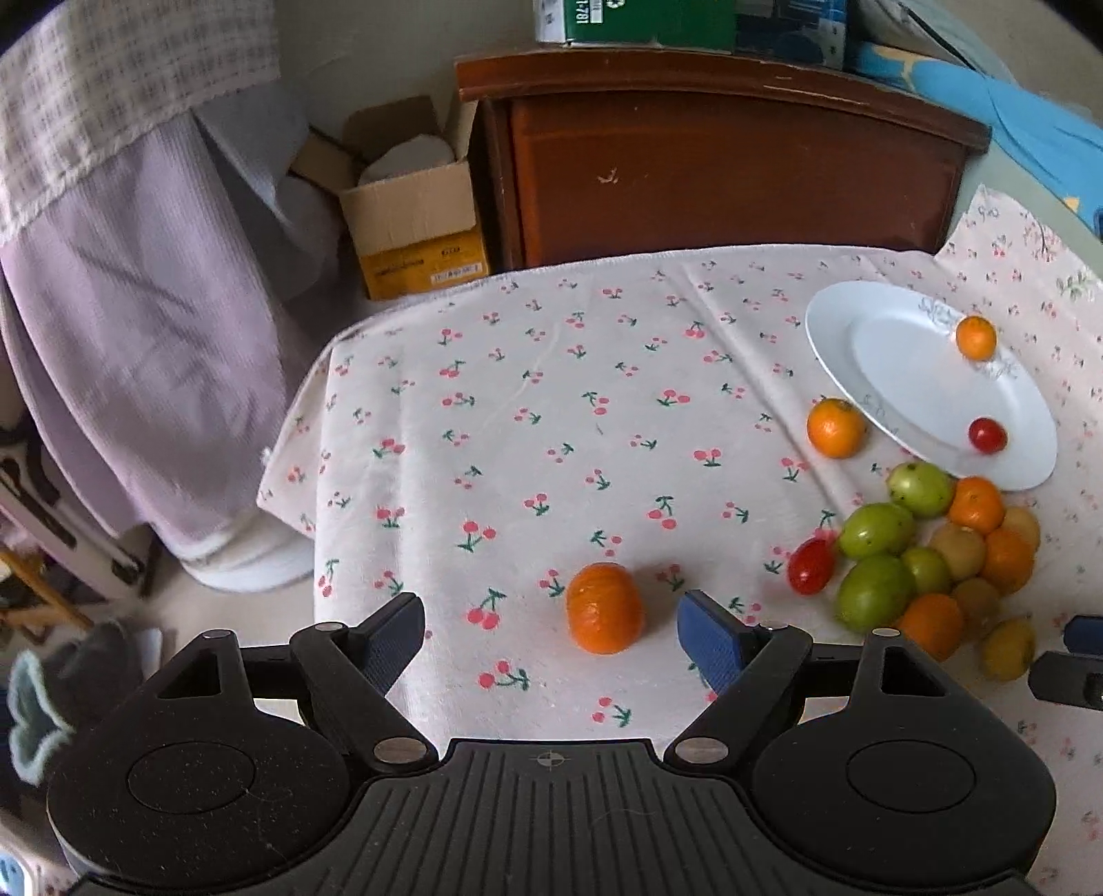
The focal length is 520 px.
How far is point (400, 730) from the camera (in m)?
0.065
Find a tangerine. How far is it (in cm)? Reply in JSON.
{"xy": [978, 502], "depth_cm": 18.6}
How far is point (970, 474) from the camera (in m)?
0.208
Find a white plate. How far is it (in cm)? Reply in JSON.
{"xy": [882, 340], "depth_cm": 29.4}
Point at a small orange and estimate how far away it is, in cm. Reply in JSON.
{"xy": [603, 598], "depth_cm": 16.9}
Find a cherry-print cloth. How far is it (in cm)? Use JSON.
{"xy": [496, 437], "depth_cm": 25.8}
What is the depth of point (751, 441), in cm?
24.7
